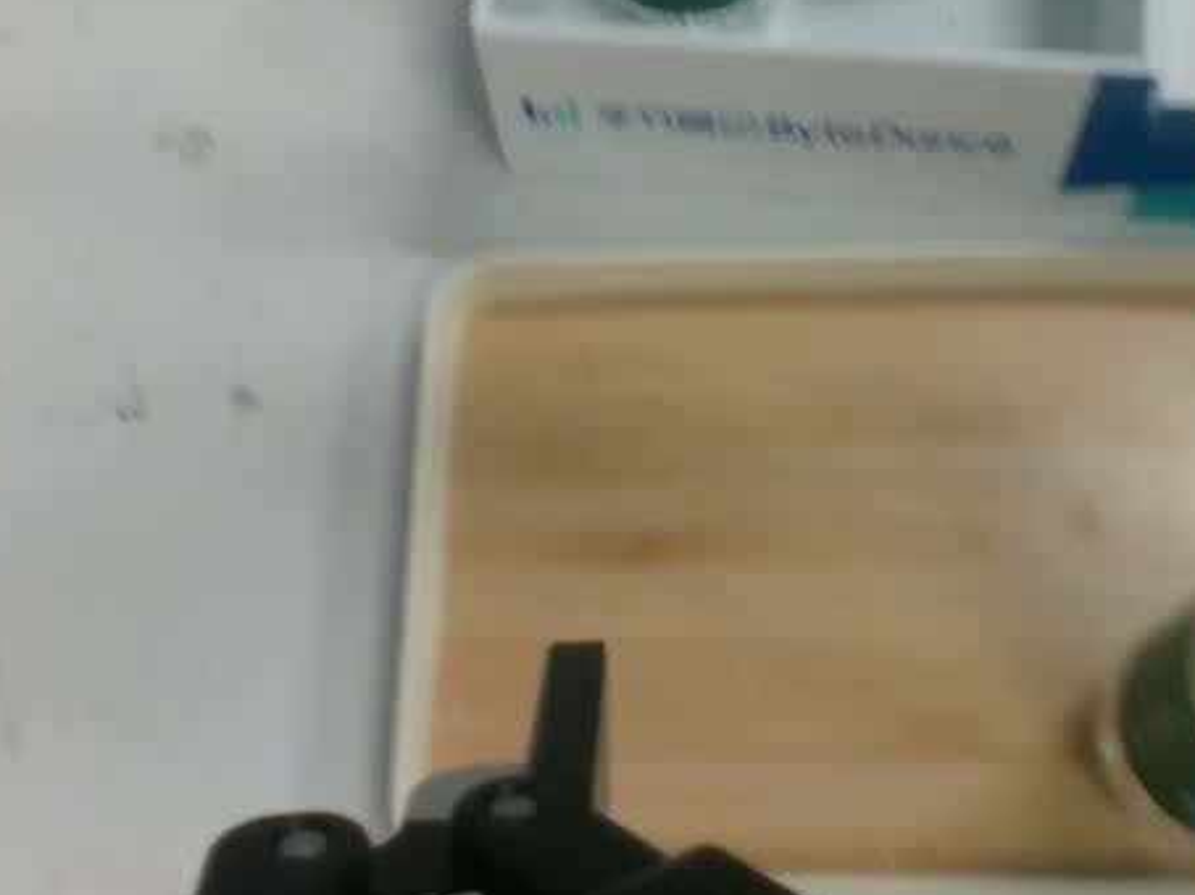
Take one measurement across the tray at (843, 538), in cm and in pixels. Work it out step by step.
Real span ≈ 18.8 cm
Opposite edges: (911, 869), (922, 261)
Apparent span = sqrt((922 - 911)^2 + (869 - 261)^2) = 608 px
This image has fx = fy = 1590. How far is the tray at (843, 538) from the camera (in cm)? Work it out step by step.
Distance = focal length * real span / apparent span = 1590 * 18.8 / 608 = 49.2 cm
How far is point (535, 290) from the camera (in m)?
0.52
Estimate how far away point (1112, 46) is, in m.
0.51
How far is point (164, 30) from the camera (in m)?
0.56
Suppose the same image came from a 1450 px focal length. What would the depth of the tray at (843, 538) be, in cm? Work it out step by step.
Distance = focal length * real span / apparent span = 1450 * 18.8 / 608 = 44.8 cm
